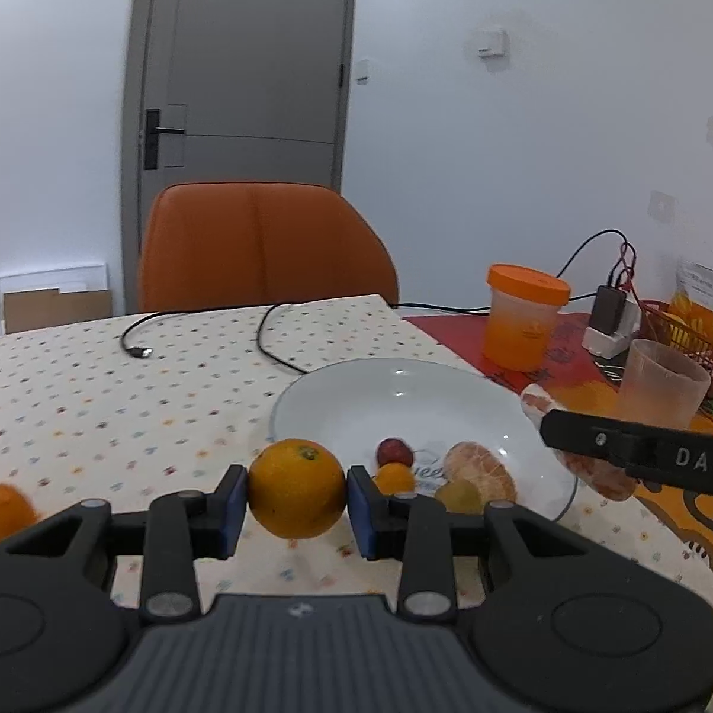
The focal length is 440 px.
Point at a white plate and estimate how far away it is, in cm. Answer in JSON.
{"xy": [351, 404], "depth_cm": 32.9}
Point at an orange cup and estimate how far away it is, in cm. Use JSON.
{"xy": [529, 297], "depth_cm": 41.4}
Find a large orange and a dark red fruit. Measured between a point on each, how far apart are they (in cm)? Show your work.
Large orange: pixel (295, 479), depth ≈ 13.6 cm
Dark red fruit: pixel (394, 450), depth ≈ 26.7 cm
Offset across the image ≈ 6.1 cm
Depth offset = 26.7 - 13.6 = 13.1 cm
Total distance = √(offset across the image² + depth offset²) = √(6.1² + 13.1²) = 14.5 cm
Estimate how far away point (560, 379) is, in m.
0.448
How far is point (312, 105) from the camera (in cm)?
151.3
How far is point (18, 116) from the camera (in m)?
1.132
